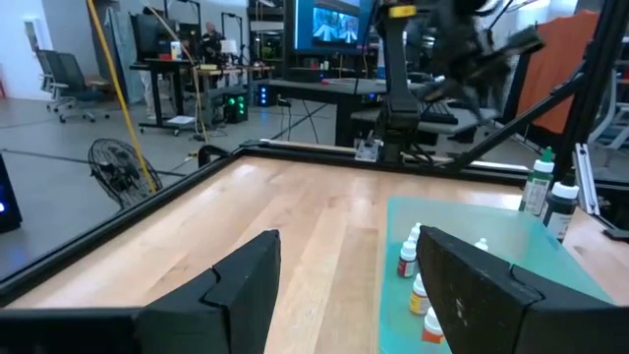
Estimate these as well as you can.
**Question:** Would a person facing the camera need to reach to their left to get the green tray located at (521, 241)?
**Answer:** Yes.

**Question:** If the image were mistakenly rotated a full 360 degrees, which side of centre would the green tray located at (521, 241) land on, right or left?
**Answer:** Right.

